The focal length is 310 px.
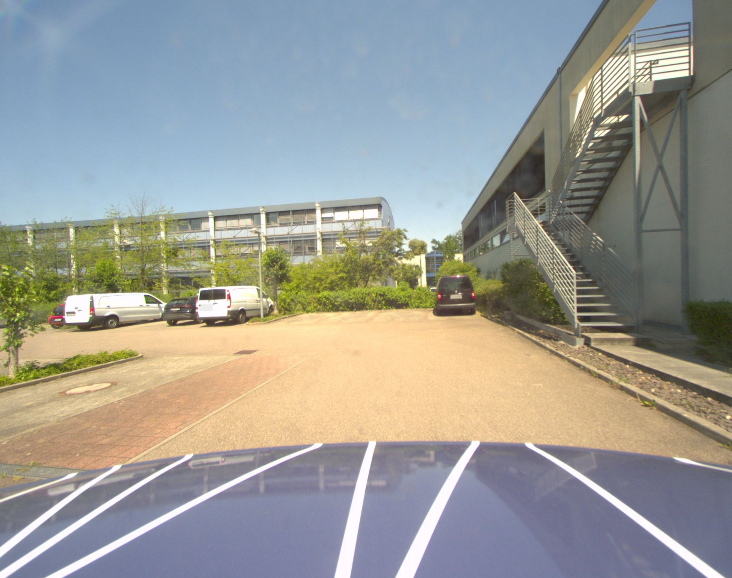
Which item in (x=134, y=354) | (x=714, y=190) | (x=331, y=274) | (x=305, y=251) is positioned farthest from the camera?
(x=305, y=251)

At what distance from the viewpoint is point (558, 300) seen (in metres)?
7.08

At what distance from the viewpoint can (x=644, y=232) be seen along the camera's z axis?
605 cm

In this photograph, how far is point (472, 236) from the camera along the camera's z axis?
113 ft

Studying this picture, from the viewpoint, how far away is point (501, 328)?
33.6 feet

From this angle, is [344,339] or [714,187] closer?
[714,187]

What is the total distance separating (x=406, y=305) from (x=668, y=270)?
41.3 ft

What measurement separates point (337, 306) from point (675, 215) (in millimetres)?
15396

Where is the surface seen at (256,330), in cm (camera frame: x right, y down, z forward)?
(-480, 181, 1350)

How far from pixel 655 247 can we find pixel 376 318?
10.5 meters

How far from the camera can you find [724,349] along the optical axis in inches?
163

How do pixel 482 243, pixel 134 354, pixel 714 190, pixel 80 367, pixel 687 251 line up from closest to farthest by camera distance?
1. pixel 714 190
2. pixel 687 251
3. pixel 80 367
4. pixel 134 354
5. pixel 482 243

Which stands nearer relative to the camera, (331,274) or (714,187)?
(714,187)

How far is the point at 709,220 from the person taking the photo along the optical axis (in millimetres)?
5571

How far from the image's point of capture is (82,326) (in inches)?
610

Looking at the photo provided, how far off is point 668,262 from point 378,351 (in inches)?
272

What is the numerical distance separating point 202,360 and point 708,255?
11473 mm

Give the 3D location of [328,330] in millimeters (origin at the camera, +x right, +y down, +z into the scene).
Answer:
(-1517, 1659, 12416)

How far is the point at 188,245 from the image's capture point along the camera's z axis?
2893cm

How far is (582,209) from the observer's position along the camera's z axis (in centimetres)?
1004

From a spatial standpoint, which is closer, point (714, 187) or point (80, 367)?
point (714, 187)

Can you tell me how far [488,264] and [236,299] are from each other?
19.9 metres

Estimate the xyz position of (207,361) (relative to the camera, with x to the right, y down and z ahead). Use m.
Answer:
(-4.16, 1.91, 8.13)
